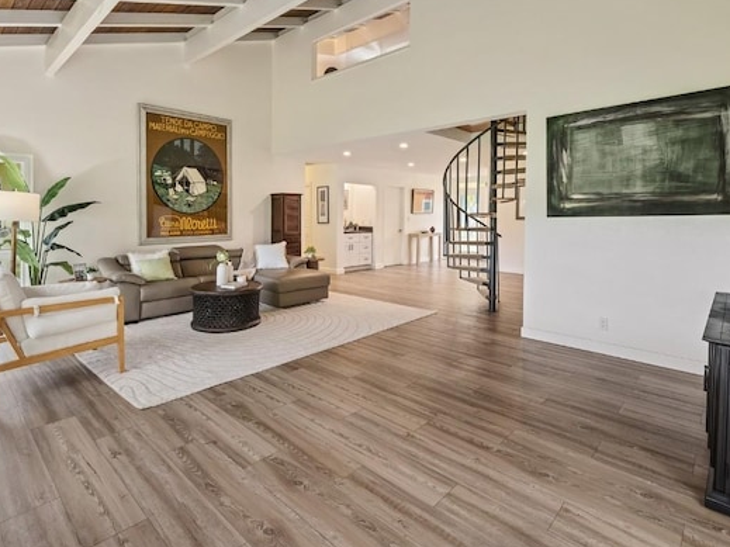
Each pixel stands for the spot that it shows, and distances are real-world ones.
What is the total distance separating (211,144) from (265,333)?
3.83 meters

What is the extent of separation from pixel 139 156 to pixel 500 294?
607 centimetres

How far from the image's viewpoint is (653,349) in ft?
12.8

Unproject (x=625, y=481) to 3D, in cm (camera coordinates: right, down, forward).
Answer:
(129, 104, 216)

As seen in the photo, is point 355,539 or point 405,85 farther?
point 405,85

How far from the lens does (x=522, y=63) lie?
14.7 feet

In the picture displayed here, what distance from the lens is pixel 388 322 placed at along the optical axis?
17.3 ft

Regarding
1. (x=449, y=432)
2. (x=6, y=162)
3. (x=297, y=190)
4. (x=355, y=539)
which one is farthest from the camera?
(x=297, y=190)

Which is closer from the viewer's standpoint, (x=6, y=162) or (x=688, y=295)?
(x=688, y=295)

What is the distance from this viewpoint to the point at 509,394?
3176 mm

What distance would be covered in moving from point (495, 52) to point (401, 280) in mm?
4898

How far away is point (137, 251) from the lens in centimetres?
607

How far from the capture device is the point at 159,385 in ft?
10.4

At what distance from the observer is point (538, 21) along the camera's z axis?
435 centimetres

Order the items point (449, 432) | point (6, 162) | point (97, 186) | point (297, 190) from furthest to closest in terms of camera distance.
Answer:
point (297, 190), point (97, 186), point (6, 162), point (449, 432)

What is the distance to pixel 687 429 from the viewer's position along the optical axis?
270 cm

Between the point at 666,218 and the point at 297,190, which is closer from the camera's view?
the point at 666,218

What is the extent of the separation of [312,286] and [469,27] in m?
3.83

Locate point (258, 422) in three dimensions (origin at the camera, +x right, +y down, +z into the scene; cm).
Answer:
(-69, 95, 265)

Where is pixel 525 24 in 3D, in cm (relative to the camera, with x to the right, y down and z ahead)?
(162, -254, 444)

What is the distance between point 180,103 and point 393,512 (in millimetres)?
6556

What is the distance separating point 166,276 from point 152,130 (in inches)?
89.4

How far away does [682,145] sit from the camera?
12.0ft
